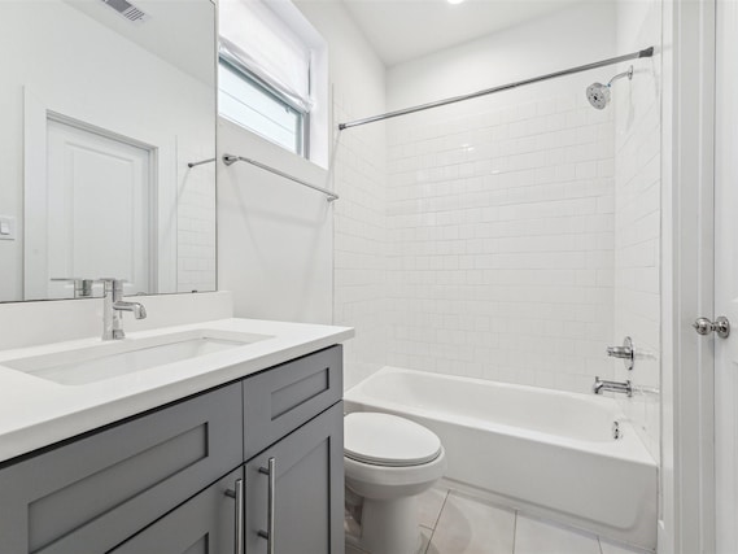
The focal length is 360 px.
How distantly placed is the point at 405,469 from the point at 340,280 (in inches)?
44.1

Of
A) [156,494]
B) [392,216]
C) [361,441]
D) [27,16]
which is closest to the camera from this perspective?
[156,494]

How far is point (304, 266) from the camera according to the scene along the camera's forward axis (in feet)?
6.05

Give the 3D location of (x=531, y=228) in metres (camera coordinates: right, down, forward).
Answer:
(1.02, -0.30, 2.29)

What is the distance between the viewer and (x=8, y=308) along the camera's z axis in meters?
0.82

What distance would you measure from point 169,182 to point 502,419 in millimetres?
2209

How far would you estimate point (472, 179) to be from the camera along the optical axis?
8.02 ft

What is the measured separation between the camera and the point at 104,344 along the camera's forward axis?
2.84 feet

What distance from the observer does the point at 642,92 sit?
1.59 m

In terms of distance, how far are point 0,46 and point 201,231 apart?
648 millimetres

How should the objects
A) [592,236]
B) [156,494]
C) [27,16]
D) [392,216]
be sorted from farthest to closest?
[392,216] → [592,236] → [27,16] → [156,494]

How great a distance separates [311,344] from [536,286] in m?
1.82

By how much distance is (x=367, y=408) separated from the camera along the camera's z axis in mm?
1955

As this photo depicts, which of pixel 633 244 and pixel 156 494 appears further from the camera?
pixel 633 244

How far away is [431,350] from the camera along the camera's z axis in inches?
102

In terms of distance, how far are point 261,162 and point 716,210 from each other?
1647 millimetres

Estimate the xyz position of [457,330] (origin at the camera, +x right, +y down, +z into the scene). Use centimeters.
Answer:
(61, 37, 251)

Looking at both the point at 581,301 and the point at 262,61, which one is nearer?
the point at 262,61

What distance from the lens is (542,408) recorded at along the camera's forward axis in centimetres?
219

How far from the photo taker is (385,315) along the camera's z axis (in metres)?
2.68

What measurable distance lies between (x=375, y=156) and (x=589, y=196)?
1376mm

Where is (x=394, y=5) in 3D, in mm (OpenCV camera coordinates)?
(153, -1615, 2150)

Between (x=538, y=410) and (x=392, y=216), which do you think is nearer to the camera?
(x=538, y=410)
